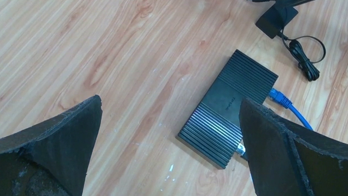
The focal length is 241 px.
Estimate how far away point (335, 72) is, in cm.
34.8
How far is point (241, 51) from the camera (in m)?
0.318
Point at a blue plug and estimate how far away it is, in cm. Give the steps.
Position in the image: (279, 97)
Endpoints: (270, 91), (306, 120)
Apparent size = sqrt((306 - 270)^2 + (120 - 91)^2) = 46 px
Actual size: about 5.9 cm
Depth = focal length * actual size / apparent size = 241 * 5.9 / 46 = 30.9 cm
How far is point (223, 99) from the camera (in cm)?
29.6
